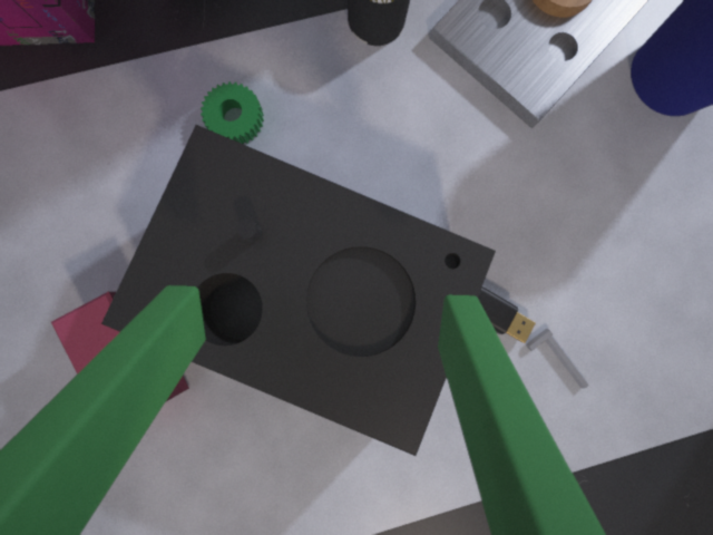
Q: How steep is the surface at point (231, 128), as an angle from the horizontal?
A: approximately 0 degrees
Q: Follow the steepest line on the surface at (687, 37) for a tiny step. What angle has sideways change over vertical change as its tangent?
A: approximately 7 degrees
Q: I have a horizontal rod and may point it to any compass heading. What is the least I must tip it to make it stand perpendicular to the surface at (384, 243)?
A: approximately 89 degrees
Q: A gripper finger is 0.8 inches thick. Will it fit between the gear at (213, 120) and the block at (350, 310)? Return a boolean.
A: false
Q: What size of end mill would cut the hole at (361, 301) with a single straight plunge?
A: approximately 1.7 inches
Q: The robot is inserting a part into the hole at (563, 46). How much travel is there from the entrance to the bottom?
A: approximately 0.2 inches
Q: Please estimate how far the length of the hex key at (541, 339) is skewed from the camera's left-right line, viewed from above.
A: approximately 54 degrees
